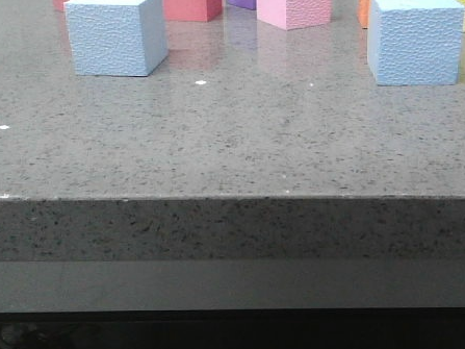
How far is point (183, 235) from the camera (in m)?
0.26
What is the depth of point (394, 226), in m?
0.26
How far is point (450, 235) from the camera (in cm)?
26.4
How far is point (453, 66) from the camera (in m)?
0.38
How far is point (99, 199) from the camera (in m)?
0.26
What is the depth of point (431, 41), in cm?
37.6
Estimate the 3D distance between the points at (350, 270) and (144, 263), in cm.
11.8
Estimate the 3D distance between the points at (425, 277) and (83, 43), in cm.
30.7
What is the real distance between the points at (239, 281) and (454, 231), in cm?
12.4
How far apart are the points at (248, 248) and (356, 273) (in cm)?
7.1
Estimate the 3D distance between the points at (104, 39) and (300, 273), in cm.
24.0
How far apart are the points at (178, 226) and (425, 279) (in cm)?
14.7
